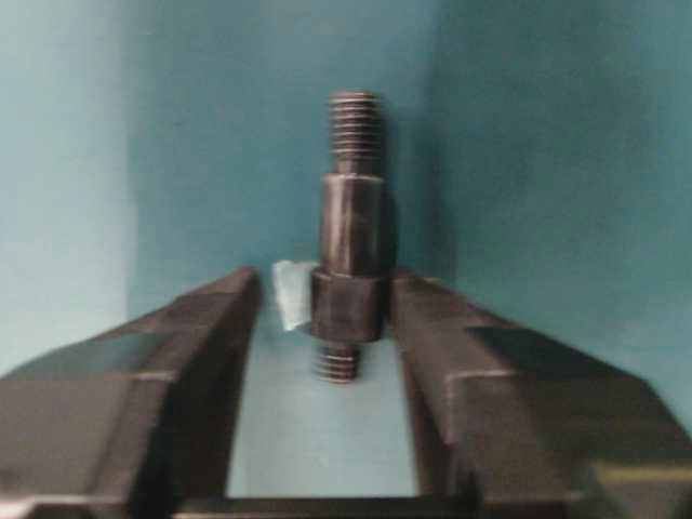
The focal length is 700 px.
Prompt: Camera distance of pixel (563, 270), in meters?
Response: 0.157 meters from the camera.

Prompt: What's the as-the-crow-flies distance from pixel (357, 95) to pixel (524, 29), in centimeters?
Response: I get 3.7 centimeters.

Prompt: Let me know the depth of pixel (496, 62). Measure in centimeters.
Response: It's about 14.2 centimeters away.

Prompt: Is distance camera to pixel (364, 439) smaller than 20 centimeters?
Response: yes

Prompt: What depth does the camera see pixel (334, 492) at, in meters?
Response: It's 0.171 meters away.

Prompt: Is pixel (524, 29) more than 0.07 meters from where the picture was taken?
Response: yes

